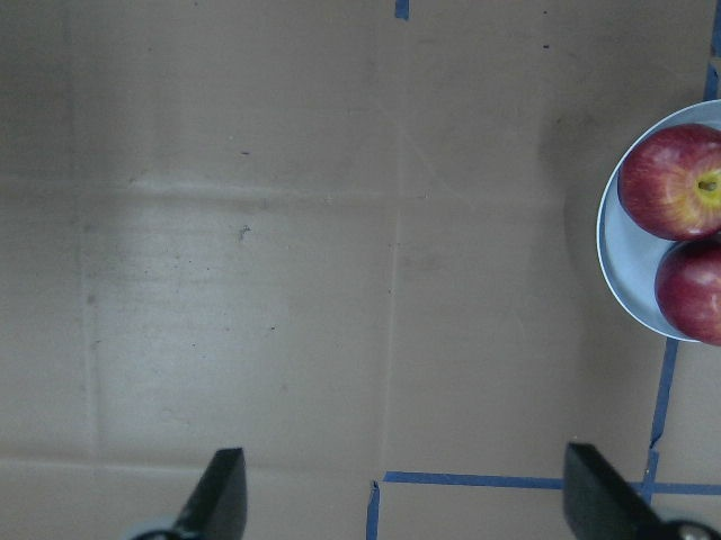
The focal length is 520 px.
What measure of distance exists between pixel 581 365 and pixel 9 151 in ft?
1.591

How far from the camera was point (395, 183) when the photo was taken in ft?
1.325

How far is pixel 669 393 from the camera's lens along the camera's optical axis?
1.424 feet

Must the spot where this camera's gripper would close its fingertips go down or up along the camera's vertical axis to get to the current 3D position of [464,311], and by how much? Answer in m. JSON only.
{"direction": "up", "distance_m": 0.024}

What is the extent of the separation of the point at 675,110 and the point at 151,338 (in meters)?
0.448

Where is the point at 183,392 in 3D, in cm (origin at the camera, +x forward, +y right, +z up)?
(43.5, -15.4, -10.5)

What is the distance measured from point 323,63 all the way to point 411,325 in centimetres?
21.4

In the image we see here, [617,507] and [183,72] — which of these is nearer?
[617,507]

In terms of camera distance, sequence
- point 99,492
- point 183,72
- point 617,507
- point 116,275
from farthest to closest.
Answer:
point 99,492, point 116,275, point 183,72, point 617,507

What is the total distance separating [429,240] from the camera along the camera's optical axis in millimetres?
412

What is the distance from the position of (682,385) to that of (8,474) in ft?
1.907

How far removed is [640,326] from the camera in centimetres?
42.4

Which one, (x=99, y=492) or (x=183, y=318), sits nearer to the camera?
(x=183, y=318)

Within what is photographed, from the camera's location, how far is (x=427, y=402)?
0.437 meters

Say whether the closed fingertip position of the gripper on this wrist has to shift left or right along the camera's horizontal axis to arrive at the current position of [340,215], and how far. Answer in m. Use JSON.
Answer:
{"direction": "left", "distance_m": 0.032}

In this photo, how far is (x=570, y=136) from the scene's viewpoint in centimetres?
39.7

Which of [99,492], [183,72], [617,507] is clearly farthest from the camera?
[99,492]

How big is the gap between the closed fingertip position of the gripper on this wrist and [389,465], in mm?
308

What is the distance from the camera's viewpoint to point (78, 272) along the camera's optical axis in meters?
0.416

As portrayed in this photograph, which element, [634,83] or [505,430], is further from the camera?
[505,430]

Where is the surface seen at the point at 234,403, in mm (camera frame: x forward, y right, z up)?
(437, -111, -115)

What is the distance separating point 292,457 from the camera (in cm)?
44.6

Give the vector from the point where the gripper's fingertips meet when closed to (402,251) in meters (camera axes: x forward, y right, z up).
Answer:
(0.254, 0.017, 0.072)

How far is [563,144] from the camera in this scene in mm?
398

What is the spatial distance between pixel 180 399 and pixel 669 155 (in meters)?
0.410

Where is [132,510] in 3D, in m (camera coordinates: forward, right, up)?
(0.456, -0.207, -0.215)

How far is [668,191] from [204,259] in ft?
1.107
